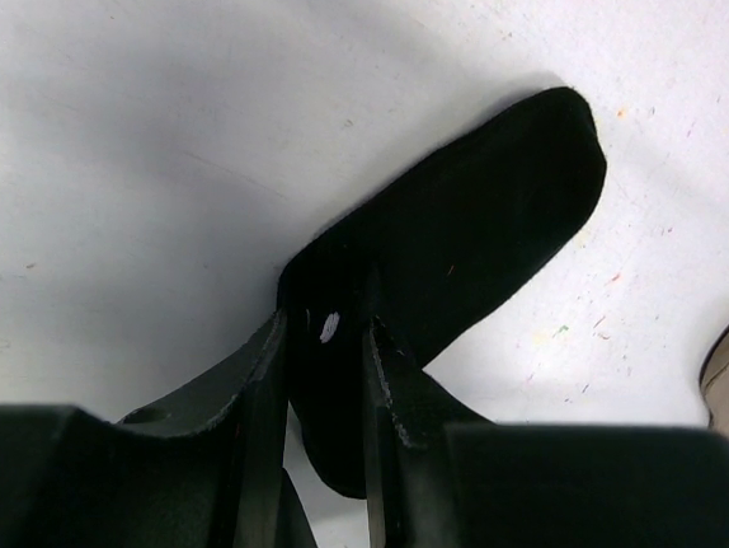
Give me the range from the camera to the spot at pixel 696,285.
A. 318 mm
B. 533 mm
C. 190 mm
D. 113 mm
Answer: A. 318 mm
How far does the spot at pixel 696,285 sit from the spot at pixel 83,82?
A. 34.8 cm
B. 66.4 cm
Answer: A. 34.8 cm
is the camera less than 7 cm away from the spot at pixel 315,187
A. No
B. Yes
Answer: A. No
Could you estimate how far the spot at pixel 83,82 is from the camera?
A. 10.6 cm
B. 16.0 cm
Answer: A. 10.6 cm
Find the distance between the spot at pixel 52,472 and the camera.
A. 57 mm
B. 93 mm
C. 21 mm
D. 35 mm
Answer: D. 35 mm
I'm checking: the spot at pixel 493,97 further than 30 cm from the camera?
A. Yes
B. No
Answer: B. No
